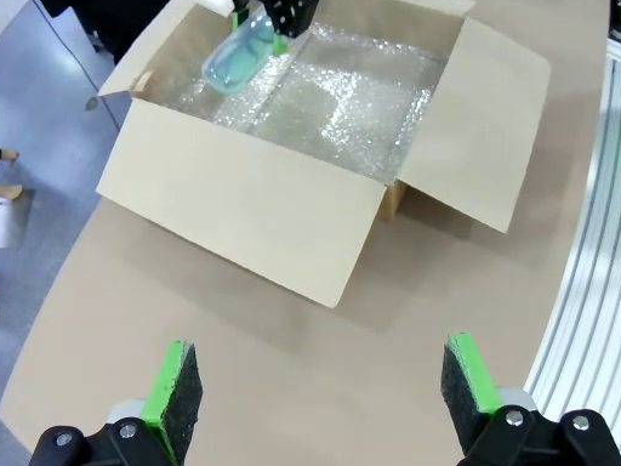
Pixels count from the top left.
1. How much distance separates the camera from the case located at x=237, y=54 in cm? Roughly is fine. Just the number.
50
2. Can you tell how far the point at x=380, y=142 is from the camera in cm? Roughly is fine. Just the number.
53
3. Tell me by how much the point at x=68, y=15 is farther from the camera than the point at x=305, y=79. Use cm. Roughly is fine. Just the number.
159
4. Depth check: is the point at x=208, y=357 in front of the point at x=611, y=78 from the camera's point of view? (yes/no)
yes
